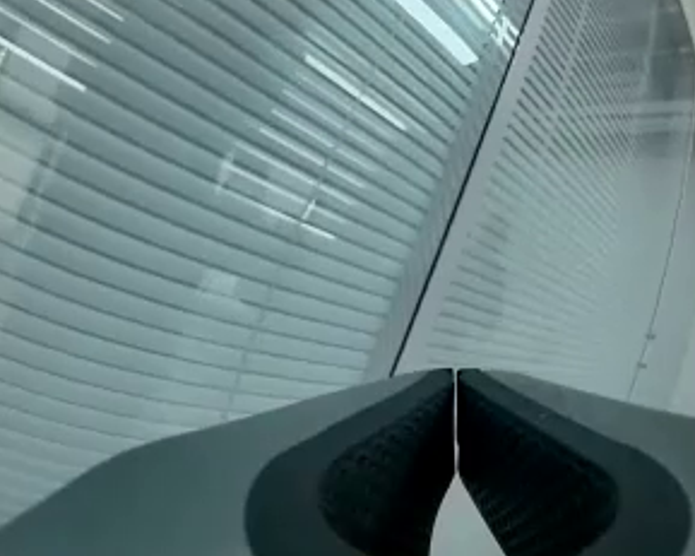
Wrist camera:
1. Tell me whether point column 549, row 258 is closer to the camera than point column 587, row 374. (Y/N)
Y
2. Please tell me the depth of point column 171, row 362 as seen from the camera.
It's about 30.6 centimeters away.
3. At what distance from the camera does point column 438, row 152 appear?
Its depth is about 37.3 centimeters.
4. Estimate the camera's range to point column 157, row 140.
Point column 157, row 140 sits about 25.3 centimeters away.
5. Estimate the camera's range to point column 263, row 128.
28.5 centimeters or so.
